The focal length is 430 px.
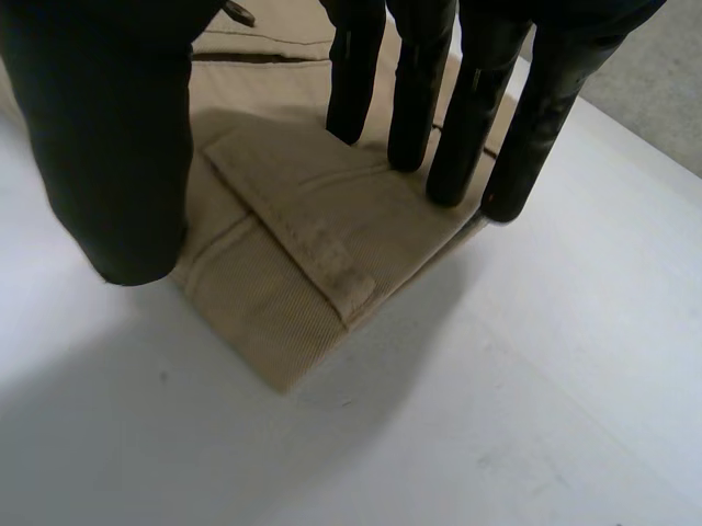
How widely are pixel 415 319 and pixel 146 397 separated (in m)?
0.09

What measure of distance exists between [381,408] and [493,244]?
115 millimetres

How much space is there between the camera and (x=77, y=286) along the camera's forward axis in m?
0.11

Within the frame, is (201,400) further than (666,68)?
No

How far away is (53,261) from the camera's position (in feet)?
0.36

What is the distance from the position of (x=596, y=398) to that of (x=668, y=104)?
537 mm

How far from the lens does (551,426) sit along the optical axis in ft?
0.47

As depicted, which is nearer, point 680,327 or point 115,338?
point 115,338

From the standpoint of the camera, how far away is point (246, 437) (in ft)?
0.33

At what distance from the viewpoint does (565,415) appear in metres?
0.15

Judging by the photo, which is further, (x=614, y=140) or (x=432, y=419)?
(x=614, y=140)

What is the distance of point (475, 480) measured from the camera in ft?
0.39

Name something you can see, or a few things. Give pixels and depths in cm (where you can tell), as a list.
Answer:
- tan garment (296, 251)
- table (494, 416): 13.6 cm

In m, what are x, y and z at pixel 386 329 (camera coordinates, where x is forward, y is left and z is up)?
(0.142, -0.013, -0.023)

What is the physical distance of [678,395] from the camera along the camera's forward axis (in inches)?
7.26

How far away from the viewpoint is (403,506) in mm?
105

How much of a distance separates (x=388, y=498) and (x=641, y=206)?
338 mm

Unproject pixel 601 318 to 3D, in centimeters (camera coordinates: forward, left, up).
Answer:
(20.1, -11.9, -2.8)
